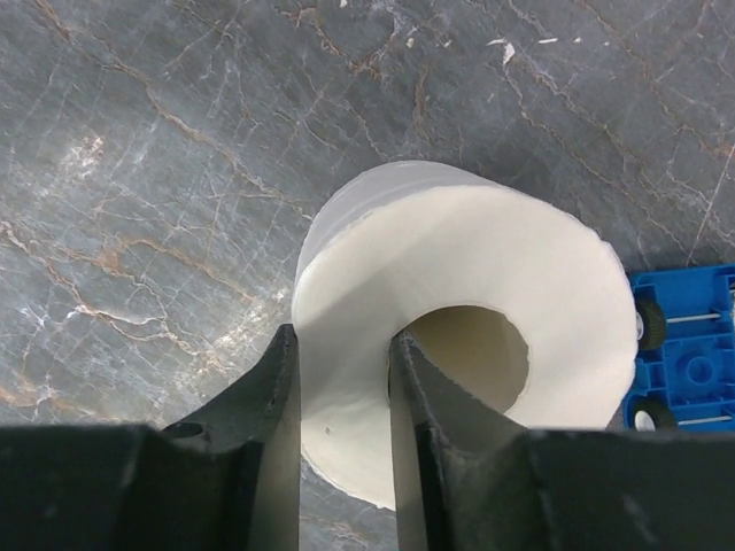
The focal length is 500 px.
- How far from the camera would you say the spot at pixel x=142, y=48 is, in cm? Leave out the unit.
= 19.9
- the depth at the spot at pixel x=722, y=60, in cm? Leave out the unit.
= 22.0
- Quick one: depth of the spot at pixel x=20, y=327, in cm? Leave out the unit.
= 22.9
